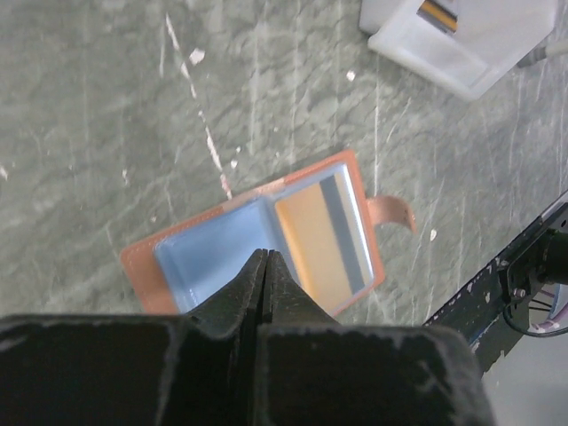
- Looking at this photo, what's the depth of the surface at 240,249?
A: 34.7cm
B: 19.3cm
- B: 19.3cm
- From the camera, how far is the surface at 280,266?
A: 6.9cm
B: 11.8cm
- B: 11.8cm
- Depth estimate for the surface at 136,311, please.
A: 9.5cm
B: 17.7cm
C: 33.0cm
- B: 17.7cm
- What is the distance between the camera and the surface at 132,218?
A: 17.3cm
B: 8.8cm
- A: 17.3cm
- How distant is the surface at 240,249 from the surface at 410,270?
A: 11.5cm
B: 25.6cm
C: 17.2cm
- C: 17.2cm
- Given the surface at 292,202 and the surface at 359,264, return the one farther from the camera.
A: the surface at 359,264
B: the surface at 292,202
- A: the surface at 359,264
